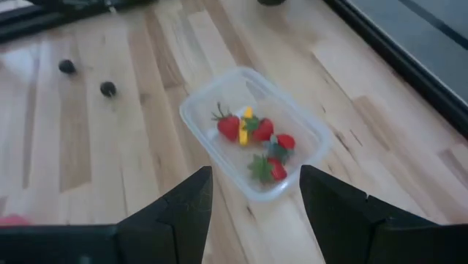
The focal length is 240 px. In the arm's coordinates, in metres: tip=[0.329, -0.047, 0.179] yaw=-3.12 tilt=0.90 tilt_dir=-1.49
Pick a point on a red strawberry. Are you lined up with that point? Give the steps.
Red strawberry: at (287, 141)
Spot straight below the gripper: (256, 235)
Error right in the picture ~ 0.043 m
Error up in the picture ~ 0.105 m
Picture right, in the arm's axes = (cos(yaw), sin(yaw)) = (cos(-3.12), sin(-3.12)) = (-1.000, -0.022)
Picture up, in the arm's axes = (-sin(yaw), cos(yaw)) = (0.022, -1.000)
Move = error right * picture right + error up * picture up = 0.043 * (-1.000, -0.022) + 0.105 * (0.022, -1.000) = (-0.041, -0.106) m
Target = tip + move = (0.329, -0.047) + (-0.041, -0.106) = (0.288, -0.153) m
Distance to move = sqrt((-0.041)**2 + (-0.106)**2) = 0.114 m
Lined up (within 0.02 m)? 0.114 >= 0.02, so no
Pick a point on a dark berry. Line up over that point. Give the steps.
Dark berry: at (107, 86)
Spot straight below the gripper: (256, 235)
Error right in the picture ~ -0.237 m
Error up in the picture ~ 0.229 m
Picture right, in the arm's axes = (cos(yaw), sin(yaw)) = (cos(-3.12), sin(-3.12)) = (-1.000, -0.022)
Picture up, in the arm's axes = (-sin(yaw), cos(yaw)) = (0.022, -1.000)
Move = error right * picture right + error up * picture up = -0.237 * (-1.000, -0.022) + 0.229 * (0.022, -1.000) = (0.242, -0.224) m
Target = tip + move = (0.329, -0.047) + (0.242, -0.224) = (0.571, -0.271) m
Distance to move = sqrt(0.242**2 + (-0.224)**2) = 0.330 m
Lined up to begin with (within 0.02 m)? 0.330 >= 0.02, so no
